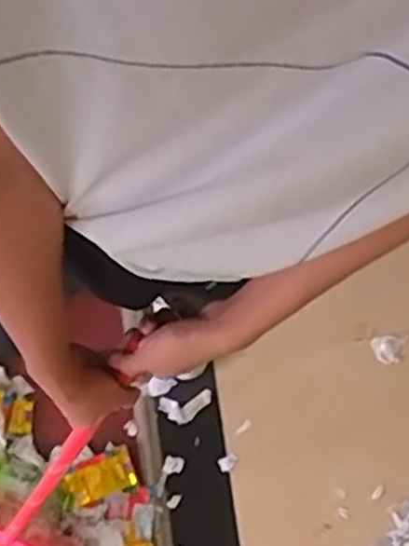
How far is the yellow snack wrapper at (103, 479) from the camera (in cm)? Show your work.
Endpoints: (60, 489), (131, 461)
True size ≈ 13.9 cm
Size in the image = √((131 − 60)² + (489 − 461)²) = 76 px
Focal length ≈ 720 px
Distance = focal length × true size / size in the image = 720 × 13.9 / 76 = 131.7 cm
